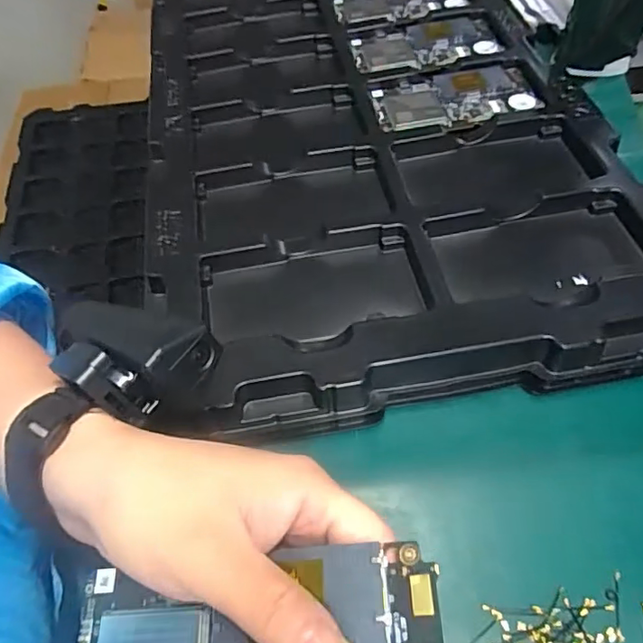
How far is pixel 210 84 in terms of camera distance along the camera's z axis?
498 millimetres

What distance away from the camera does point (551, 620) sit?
0.233 m

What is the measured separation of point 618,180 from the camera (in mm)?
358

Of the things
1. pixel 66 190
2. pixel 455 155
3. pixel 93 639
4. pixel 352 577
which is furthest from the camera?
pixel 66 190

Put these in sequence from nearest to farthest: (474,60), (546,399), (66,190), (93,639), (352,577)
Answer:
(352,577) → (93,639) → (546,399) → (474,60) → (66,190)

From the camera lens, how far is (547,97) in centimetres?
42.1

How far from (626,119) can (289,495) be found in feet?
1.481

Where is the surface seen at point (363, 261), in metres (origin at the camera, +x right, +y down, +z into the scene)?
(0.028, -0.038, 0.356)

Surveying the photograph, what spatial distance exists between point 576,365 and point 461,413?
67mm

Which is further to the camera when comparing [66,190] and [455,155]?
[66,190]

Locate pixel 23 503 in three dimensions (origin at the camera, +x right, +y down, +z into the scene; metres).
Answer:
(-0.111, 0.068, 0.199)

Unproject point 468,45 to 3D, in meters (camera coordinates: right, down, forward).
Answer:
(0.127, -0.237, 0.476)

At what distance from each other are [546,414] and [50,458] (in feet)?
0.799

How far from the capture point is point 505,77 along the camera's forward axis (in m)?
0.445

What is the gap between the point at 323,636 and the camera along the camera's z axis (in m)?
0.149

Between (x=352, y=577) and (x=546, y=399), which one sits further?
(x=546, y=399)

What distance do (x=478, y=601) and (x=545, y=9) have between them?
0.537m

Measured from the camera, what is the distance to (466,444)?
0.287 m

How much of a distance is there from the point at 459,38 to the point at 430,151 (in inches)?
5.81

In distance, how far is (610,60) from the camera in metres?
0.455

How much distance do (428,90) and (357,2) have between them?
0.168 metres

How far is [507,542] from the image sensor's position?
256mm

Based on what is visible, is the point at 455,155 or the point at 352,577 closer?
the point at 352,577
